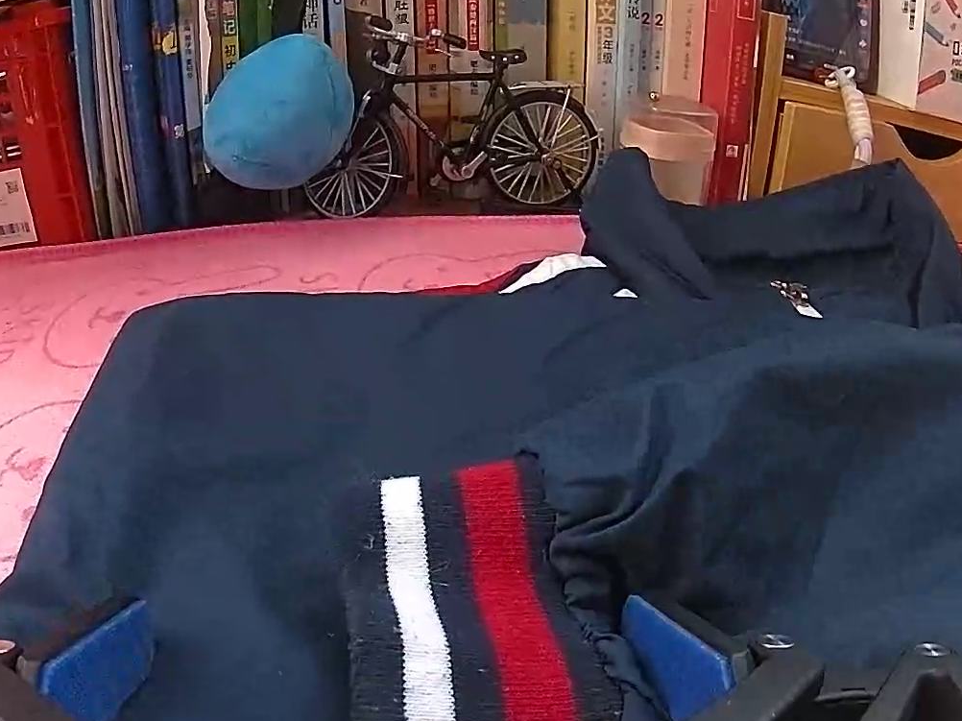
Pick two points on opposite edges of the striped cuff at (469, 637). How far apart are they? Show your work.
Actual size ~ 4.3 cm
Edges: (349, 643), (582, 632)
Apparent size = sqrt((582 - 349)**2 + (643 - 632)**2) = 233 px
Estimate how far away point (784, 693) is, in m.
0.077
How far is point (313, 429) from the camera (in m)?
0.201
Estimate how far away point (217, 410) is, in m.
0.204
